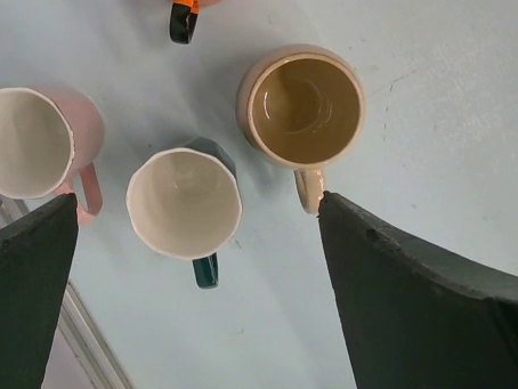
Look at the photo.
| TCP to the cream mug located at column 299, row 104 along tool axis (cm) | 20.9 |
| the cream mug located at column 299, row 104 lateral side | right |
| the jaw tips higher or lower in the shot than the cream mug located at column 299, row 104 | lower |
